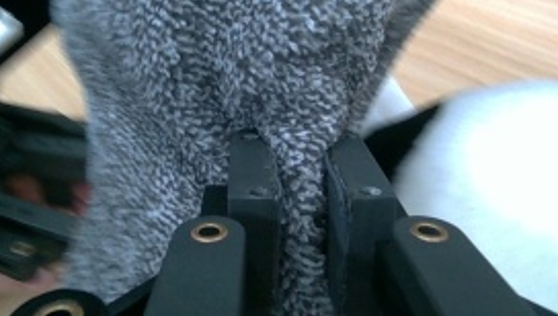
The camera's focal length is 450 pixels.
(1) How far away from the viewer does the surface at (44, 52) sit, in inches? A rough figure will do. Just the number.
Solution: 17
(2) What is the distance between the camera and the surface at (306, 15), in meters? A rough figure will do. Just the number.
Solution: 0.08
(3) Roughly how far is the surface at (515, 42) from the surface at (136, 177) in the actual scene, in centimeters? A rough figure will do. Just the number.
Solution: 26
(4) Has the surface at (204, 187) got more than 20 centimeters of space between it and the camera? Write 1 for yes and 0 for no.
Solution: 0
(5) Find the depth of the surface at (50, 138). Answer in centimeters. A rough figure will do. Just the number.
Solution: 21
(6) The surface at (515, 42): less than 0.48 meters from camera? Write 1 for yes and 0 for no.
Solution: 1
